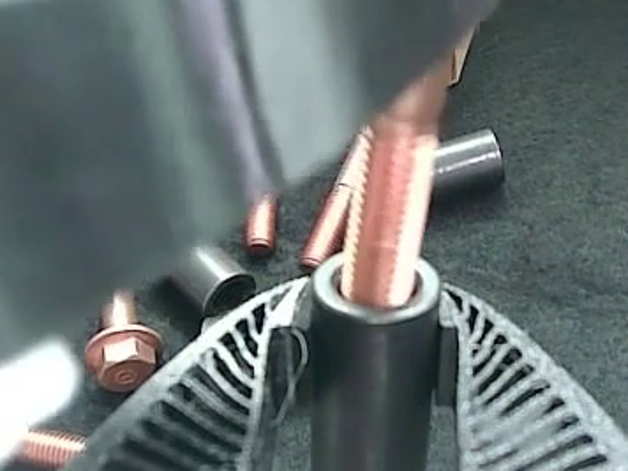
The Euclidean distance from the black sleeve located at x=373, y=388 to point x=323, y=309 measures 1.3cm.
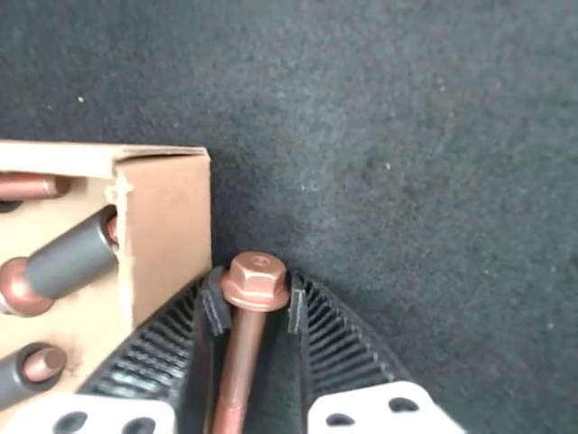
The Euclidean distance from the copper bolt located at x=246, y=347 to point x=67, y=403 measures 5.8cm.
